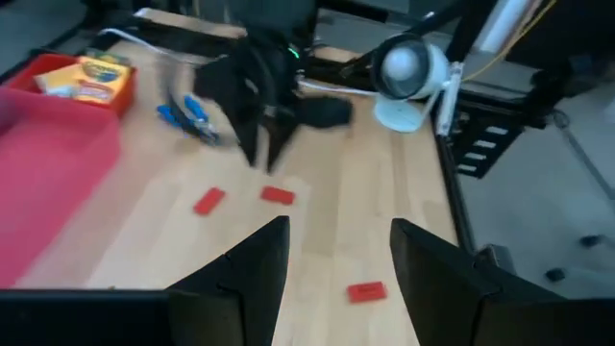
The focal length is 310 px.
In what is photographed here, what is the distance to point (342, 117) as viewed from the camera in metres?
0.298

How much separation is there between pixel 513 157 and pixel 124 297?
2.620 m

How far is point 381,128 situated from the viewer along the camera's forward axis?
25.61 inches

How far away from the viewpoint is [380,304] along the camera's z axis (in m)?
0.399

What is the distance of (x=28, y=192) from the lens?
16.43 inches

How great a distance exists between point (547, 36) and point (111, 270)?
3881mm

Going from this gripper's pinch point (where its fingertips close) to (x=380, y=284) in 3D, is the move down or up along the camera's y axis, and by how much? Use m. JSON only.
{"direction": "down", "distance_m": 0.124}

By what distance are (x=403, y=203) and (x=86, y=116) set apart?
0.517 m

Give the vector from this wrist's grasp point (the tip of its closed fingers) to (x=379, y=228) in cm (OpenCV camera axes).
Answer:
(9.6, 6.1, 36.9)

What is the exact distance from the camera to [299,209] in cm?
47.7

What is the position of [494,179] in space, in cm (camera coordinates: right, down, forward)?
(119.2, 2.0, 200.0)

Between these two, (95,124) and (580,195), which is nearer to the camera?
(95,124)

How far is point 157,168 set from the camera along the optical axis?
48.1 centimetres

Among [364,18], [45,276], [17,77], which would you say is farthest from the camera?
[364,18]

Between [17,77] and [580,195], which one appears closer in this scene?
[17,77]

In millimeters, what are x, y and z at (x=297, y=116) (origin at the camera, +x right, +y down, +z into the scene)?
(-13, -59, 311)

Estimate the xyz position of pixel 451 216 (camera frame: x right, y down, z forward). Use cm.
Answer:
(23.6, 6.8, 52.0)

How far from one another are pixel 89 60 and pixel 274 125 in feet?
1.321

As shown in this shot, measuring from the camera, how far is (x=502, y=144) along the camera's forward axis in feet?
2.550

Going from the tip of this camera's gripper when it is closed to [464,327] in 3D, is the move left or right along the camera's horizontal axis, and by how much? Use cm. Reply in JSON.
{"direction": "right", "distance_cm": 2.2}

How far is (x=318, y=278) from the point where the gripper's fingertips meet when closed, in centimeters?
32.1

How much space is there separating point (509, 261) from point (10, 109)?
75.2 centimetres

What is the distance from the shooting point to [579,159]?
7.606ft

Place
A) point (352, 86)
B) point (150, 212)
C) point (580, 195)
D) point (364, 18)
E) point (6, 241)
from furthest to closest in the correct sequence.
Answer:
point (580, 195) > point (364, 18) > point (352, 86) > point (150, 212) > point (6, 241)

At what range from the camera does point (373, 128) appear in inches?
25.39

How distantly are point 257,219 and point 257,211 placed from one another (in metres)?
0.013

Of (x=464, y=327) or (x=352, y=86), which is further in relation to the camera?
(x=352, y=86)
